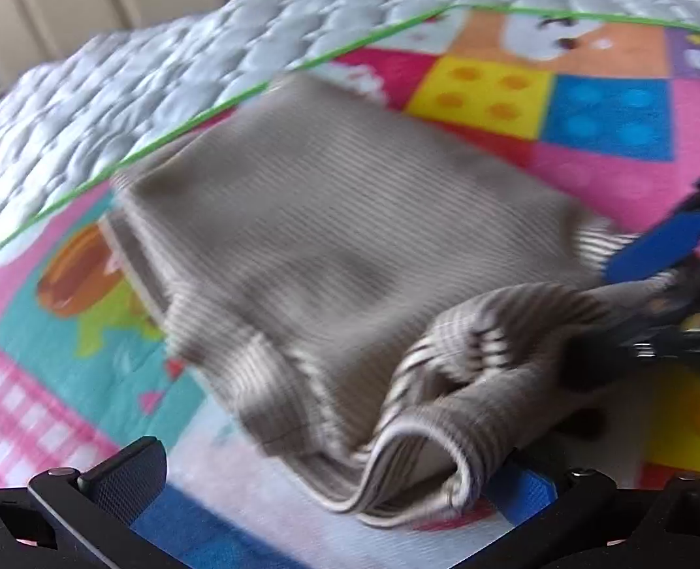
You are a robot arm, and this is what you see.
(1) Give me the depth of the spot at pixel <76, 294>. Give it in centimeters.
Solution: 29.3
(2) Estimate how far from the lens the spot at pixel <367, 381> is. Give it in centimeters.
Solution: 18.1
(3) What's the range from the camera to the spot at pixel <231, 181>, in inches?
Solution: 10.5
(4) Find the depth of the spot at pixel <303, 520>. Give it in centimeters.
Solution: 18.4
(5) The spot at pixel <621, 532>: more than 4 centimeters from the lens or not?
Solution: Yes.
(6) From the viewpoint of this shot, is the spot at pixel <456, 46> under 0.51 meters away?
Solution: Yes.
